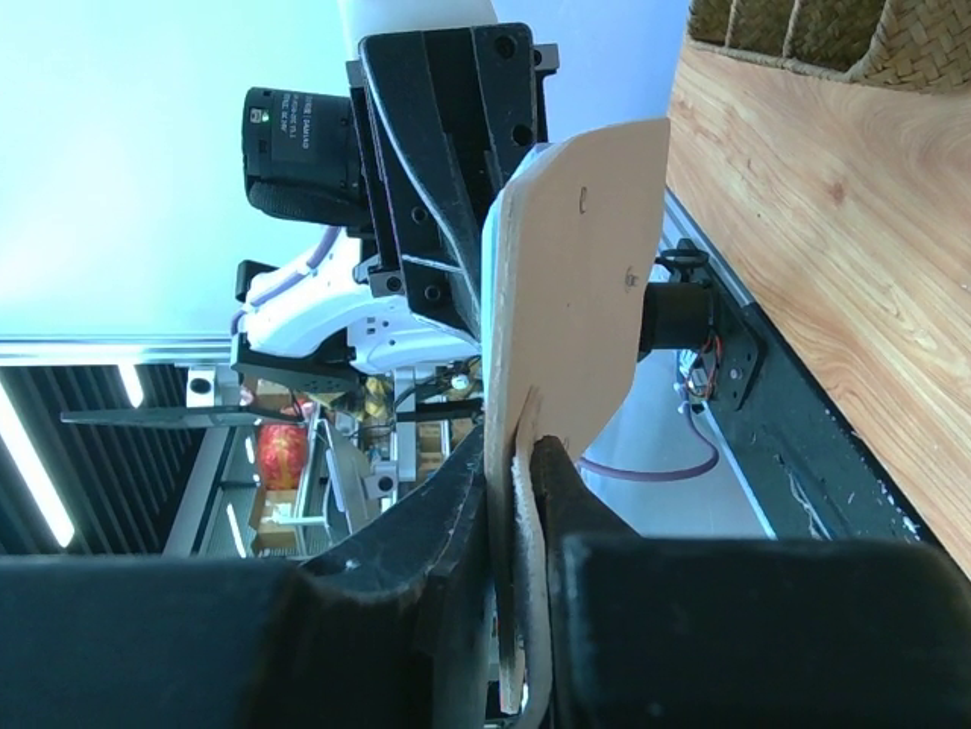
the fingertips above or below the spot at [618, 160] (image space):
below
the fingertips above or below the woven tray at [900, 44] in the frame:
below
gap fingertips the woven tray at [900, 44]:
28.4 centimeters
